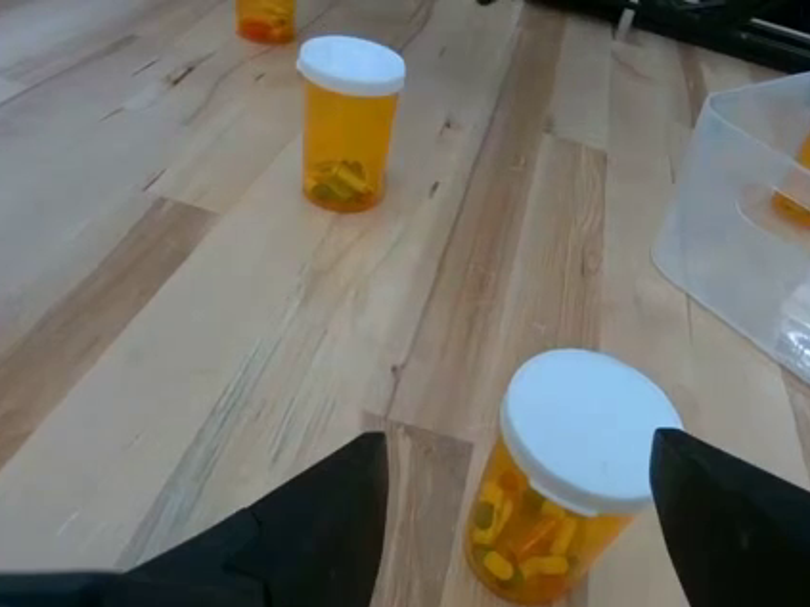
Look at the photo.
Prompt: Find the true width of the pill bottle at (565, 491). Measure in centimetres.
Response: 3.9 centimetres.

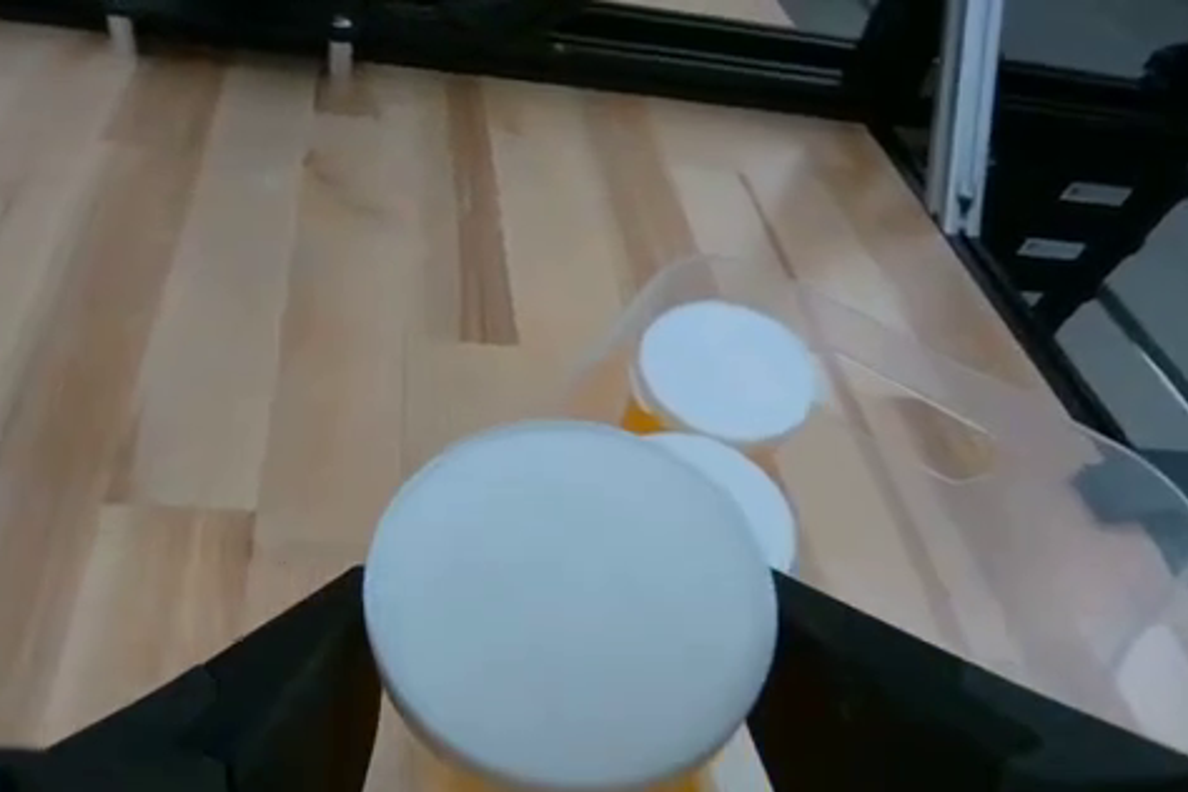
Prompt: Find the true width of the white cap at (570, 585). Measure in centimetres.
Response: 4.3 centimetres.

